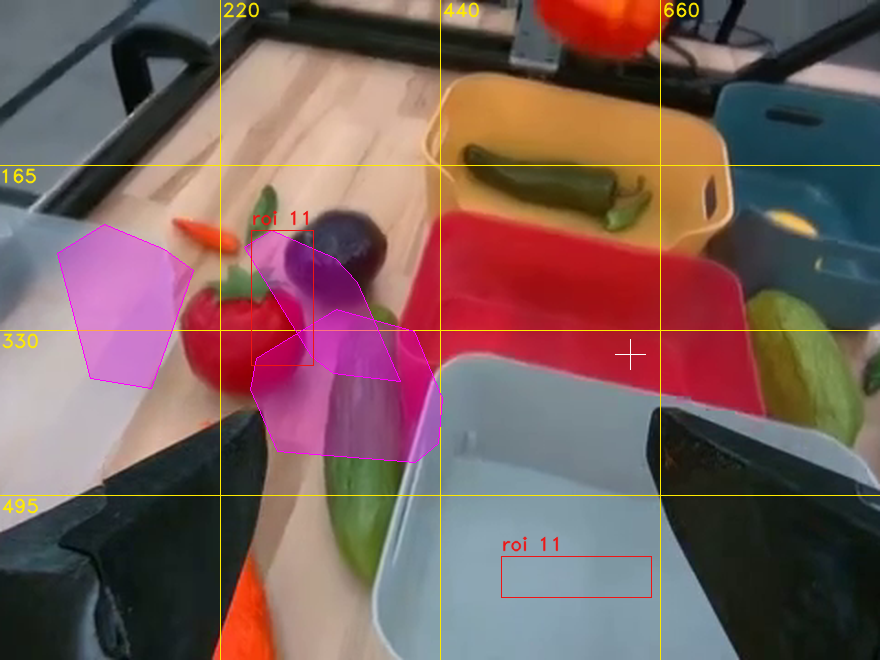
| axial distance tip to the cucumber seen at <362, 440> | 15.9 cm |
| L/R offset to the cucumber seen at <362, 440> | left: 3.1 cm |
